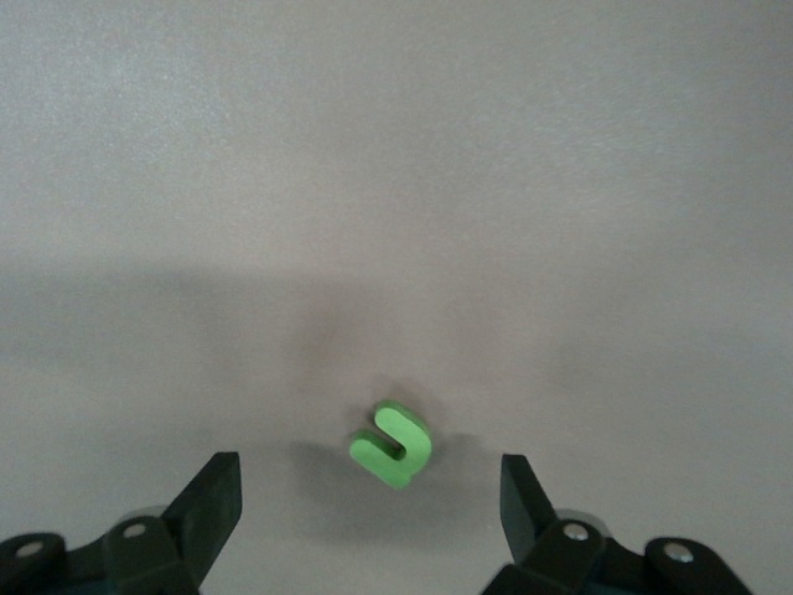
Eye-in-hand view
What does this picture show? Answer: A small, curved green piece shaped like a letter lies on a plain grey surface between the two black fingers of a gripper.
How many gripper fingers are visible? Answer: Two fingers.
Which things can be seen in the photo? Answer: A green letter-shaped piece, two black gripper fingers and a plain grey surface.
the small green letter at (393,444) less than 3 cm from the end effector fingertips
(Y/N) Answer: Y.
